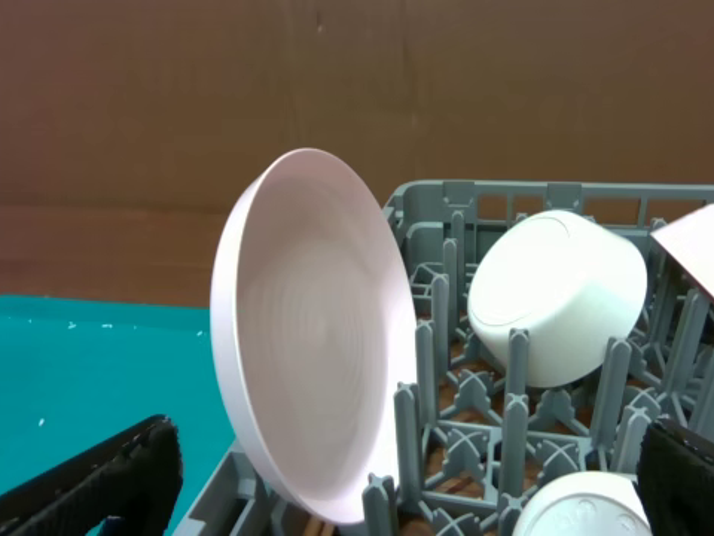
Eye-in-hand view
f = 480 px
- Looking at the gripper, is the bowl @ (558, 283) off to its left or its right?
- Hmm, right.
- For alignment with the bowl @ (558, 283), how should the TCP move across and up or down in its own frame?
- Go 8 cm to the right and 5 cm down.
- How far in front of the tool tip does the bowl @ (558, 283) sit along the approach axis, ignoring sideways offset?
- Close to 17 cm.
